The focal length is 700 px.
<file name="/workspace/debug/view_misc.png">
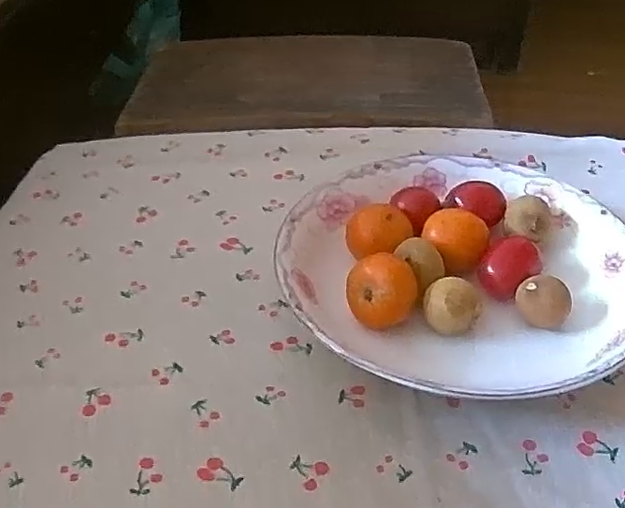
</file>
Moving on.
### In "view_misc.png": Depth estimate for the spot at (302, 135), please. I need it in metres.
Close to 0.49m.

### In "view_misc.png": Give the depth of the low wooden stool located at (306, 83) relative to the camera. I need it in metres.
Estimated at 0.54m.

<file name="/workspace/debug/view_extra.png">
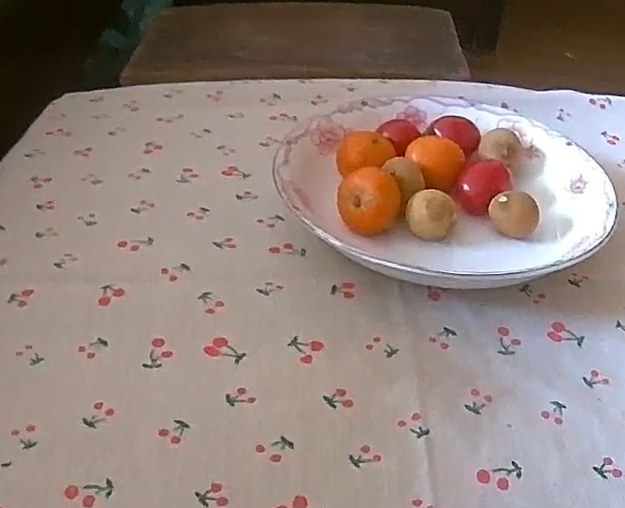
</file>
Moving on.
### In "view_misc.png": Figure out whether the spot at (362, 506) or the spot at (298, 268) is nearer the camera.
Pretty sure it's the spot at (362, 506).

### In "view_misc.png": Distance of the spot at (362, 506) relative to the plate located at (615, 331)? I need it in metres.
Best guess: 0.14m.

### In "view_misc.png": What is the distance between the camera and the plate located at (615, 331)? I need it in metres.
Roughly 0.30m from the viewpoint.

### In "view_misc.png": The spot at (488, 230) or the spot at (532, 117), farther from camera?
The more distant is the spot at (532, 117).

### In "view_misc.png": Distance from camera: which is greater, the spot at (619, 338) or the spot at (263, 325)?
The spot at (263, 325) is the farther one.

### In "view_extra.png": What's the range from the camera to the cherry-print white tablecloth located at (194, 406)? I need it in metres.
I'd say 0.28m.

